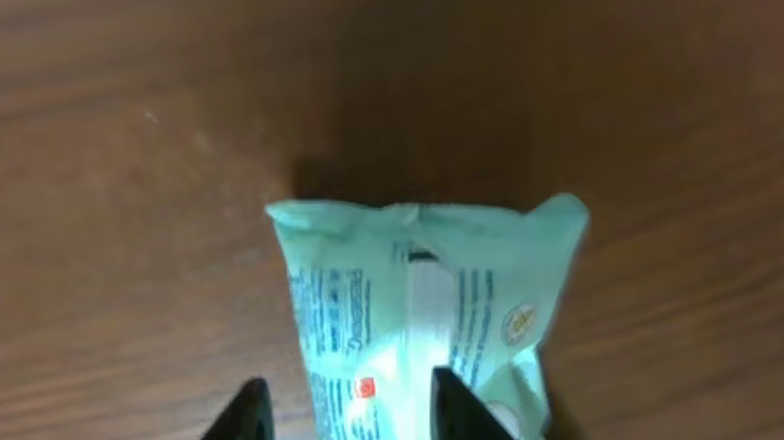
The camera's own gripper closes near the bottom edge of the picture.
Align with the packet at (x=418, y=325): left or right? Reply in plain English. Looks like right.
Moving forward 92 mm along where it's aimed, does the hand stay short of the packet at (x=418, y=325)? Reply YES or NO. NO
